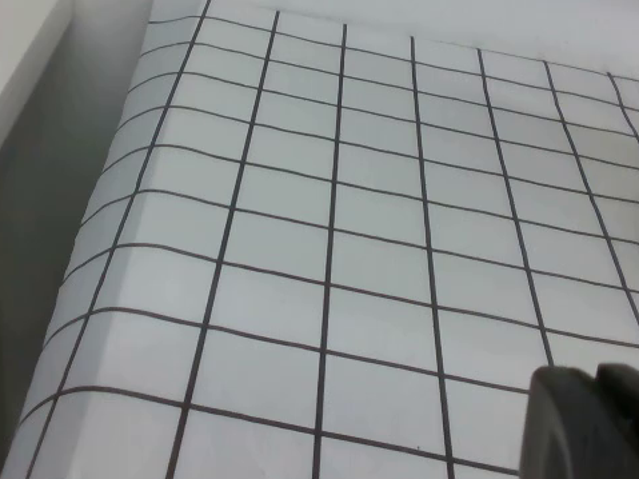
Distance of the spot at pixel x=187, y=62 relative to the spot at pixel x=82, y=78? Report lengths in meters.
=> 0.149 metres
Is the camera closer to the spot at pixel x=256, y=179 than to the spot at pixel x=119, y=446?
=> no
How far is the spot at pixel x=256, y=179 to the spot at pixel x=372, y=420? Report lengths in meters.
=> 0.148 metres
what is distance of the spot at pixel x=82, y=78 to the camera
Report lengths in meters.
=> 0.590 metres
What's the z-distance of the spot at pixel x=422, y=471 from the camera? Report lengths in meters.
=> 0.289 metres
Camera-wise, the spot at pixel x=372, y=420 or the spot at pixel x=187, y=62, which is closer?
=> the spot at pixel x=372, y=420
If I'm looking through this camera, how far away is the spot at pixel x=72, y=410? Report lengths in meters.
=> 0.277 metres
